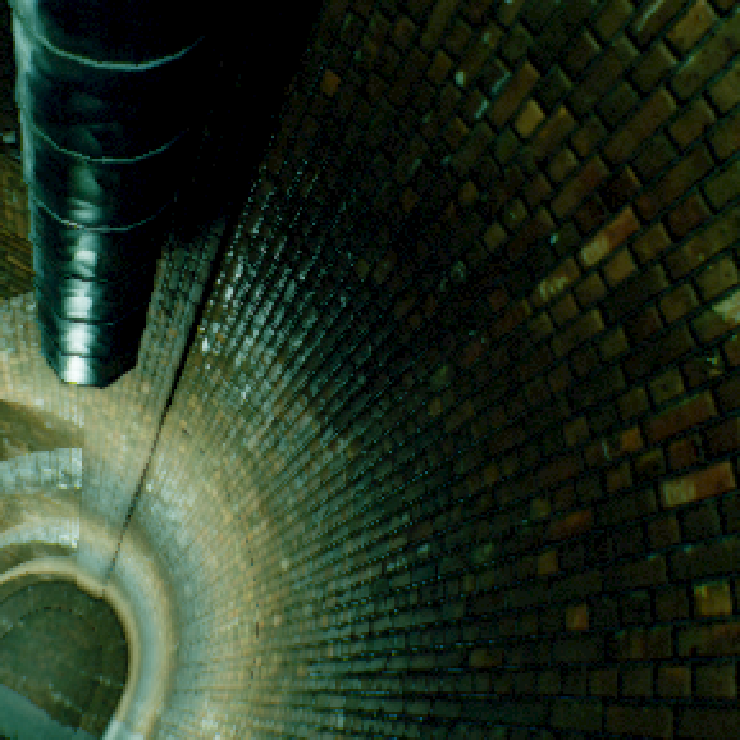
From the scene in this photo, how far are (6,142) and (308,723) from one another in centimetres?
391

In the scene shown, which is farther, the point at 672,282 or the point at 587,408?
the point at 587,408

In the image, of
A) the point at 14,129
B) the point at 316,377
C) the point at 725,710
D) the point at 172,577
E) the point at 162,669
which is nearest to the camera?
the point at 725,710

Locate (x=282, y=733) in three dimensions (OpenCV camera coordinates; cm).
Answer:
(-62, 236, 577)

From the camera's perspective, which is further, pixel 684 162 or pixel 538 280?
pixel 538 280

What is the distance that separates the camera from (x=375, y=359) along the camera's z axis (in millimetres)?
4225

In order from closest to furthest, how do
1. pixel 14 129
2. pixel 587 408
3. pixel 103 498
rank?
1. pixel 587 408
2. pixel 14 129
3. pixel 103 498

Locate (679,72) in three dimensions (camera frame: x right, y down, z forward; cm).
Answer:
(78, -78, 215)

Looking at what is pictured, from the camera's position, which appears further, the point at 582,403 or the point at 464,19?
the point at 582,403

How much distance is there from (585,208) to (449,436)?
141 centimetres

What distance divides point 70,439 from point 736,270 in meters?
9.43

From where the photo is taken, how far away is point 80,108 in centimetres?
242

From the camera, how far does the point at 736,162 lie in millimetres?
2098

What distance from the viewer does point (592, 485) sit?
9.17 ft

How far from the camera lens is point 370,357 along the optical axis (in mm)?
4264

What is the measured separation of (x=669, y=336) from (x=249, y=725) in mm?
5536

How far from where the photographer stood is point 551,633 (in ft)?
9.65

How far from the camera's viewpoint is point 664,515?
8.10 feet

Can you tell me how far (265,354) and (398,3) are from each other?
9.88 feet

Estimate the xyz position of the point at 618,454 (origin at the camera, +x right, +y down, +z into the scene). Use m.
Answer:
(0.73, 0.23, 2.67)

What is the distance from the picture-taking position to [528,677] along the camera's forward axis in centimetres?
301

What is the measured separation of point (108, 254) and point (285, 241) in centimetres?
118

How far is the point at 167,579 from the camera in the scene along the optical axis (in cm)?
1317
